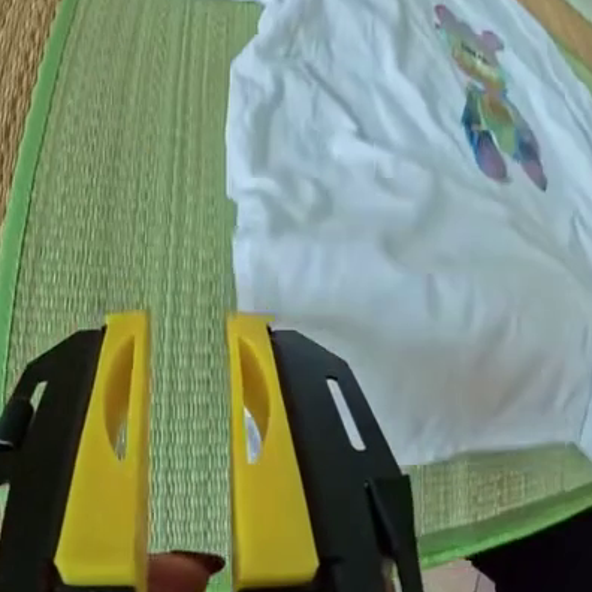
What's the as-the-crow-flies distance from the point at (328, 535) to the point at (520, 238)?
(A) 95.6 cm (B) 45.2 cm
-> B
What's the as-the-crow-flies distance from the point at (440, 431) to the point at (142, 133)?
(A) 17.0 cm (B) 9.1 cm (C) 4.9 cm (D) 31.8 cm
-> D
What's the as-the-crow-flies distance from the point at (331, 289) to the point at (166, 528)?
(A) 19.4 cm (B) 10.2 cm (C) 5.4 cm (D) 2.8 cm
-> A
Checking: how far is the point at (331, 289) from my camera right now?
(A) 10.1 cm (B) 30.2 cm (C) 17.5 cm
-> B
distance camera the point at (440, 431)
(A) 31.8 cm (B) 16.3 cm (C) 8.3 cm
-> A
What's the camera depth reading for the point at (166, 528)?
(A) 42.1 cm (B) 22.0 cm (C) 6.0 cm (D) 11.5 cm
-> B
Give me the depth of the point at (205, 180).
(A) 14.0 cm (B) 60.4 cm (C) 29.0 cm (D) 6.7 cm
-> C
